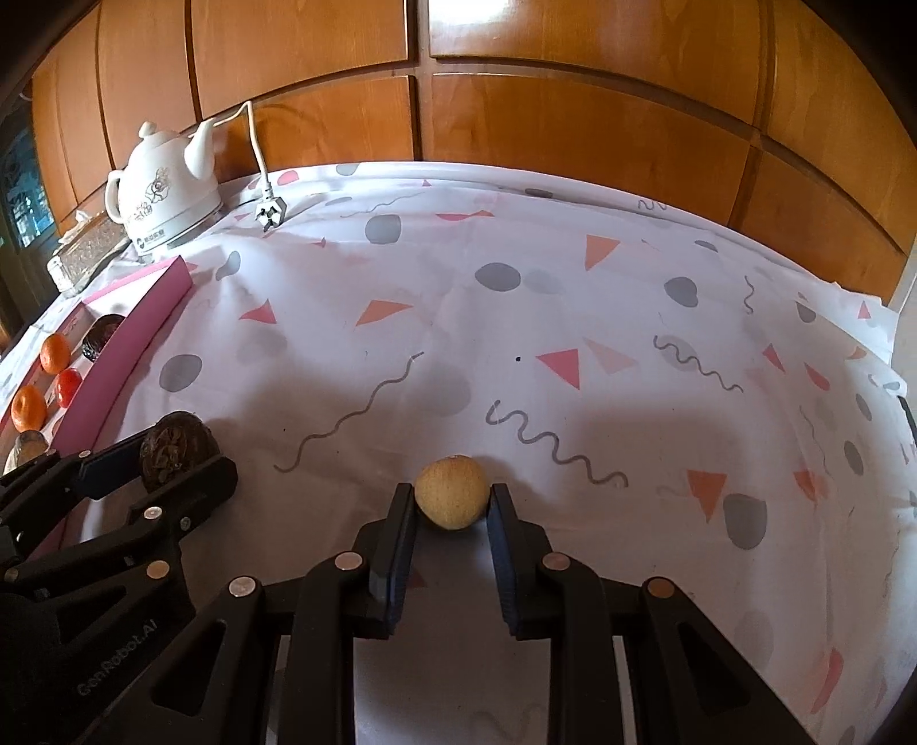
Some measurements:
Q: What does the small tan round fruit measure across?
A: 24 millimeters
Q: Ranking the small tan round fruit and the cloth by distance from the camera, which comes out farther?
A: the cloth
